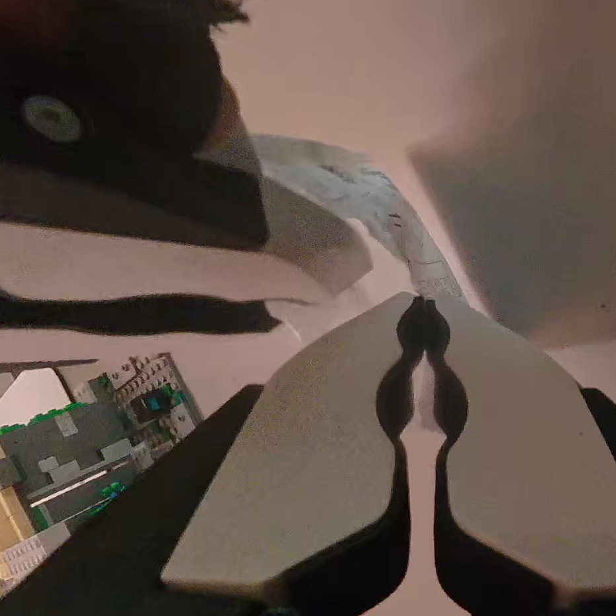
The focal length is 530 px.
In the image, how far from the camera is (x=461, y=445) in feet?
0.26

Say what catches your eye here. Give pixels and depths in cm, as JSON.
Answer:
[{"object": "crumpled white paper slip", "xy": [377, 199], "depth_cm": 16.5}]

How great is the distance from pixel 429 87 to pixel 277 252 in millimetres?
139

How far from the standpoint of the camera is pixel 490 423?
0.08m

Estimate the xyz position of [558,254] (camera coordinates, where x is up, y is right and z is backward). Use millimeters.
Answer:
(20, 94, -183)

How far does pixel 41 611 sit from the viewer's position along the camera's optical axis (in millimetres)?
66

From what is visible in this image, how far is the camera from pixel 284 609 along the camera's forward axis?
0.06m

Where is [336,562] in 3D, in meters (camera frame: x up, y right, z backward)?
(-0.032, 0.004, -0.065)

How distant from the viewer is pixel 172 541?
71mm

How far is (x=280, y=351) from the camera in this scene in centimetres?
29.8

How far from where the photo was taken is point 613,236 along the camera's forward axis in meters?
0.17

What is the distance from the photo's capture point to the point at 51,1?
0.08 meters
